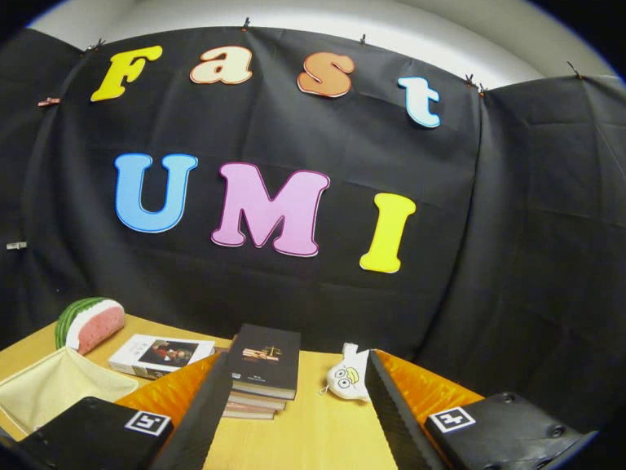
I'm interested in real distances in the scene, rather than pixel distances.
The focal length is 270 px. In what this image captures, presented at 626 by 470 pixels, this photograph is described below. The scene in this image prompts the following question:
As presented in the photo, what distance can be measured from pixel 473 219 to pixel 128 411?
1.193 m

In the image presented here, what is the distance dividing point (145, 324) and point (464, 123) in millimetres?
1559

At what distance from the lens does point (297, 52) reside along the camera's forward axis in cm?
79.9

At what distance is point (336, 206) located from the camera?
90.5 centimetres

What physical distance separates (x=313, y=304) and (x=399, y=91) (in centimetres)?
100.3

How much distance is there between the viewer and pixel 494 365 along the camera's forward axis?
2.343 ft

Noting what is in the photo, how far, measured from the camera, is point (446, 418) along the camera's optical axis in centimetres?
5.9

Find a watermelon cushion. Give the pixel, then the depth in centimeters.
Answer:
(89,324), 49.9 centimeters

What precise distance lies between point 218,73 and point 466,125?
40.56 inches

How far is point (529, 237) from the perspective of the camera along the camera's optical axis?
750mm

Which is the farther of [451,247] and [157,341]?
[451,247]

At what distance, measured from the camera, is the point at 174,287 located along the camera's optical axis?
871 millimetres

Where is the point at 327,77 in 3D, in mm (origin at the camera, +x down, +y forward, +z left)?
(-670, 830, -60)

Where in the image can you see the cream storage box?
(45, 389)

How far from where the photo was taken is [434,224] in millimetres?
965

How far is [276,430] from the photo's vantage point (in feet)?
1.346

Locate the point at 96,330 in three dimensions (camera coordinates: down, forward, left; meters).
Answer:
(0.296, 0.519, 0.606)

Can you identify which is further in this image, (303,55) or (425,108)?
(425,108)
